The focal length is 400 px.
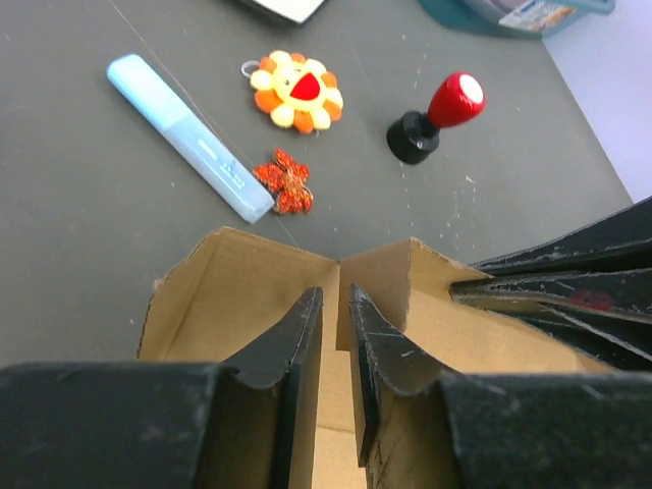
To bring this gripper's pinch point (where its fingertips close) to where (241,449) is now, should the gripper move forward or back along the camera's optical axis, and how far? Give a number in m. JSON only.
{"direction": "back", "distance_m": 0.105}

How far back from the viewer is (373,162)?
318 millimetres

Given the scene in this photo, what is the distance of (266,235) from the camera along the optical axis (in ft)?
0.812

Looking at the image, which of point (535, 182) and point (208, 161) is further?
point (535, 182)

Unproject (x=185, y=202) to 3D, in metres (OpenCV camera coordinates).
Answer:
(-0.084, -0.025, 0.230)

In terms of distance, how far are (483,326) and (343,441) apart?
0.327 ft

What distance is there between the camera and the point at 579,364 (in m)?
0.261

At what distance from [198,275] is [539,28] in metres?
0.583

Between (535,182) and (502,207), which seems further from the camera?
(535,182)

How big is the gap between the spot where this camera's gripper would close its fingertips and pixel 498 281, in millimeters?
63

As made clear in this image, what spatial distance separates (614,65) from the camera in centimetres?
56.5

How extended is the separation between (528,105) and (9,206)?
52.5 centimetres

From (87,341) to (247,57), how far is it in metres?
0.218

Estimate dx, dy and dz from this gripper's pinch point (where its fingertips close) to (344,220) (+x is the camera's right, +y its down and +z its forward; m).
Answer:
(0.009, -0.037, 0.134)

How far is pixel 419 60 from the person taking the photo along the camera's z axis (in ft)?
1.325

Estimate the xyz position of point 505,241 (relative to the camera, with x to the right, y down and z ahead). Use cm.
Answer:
(16.2, -0.3, 36.9)

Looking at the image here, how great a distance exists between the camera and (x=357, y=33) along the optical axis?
367 mm

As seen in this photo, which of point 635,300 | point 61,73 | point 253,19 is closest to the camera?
point 635,300

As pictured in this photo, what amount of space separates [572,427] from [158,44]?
0.980ft

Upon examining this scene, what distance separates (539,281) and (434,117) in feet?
0.655

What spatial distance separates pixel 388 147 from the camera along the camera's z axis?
1.094 ft

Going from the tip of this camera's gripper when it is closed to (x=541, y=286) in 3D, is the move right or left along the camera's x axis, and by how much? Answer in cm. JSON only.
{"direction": "right", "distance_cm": 7.1}

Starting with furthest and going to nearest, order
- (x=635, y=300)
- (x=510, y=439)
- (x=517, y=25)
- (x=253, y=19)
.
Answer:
(x=517, y=25)
(x=253, y=19)
(x=635, y=300)
(x=510, y=439)

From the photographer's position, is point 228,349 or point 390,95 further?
point 390,95

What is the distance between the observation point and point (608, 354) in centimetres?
15.1

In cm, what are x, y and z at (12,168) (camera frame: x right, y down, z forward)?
(-15.5, -3.7, 19.1)

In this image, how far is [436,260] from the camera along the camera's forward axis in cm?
14.2
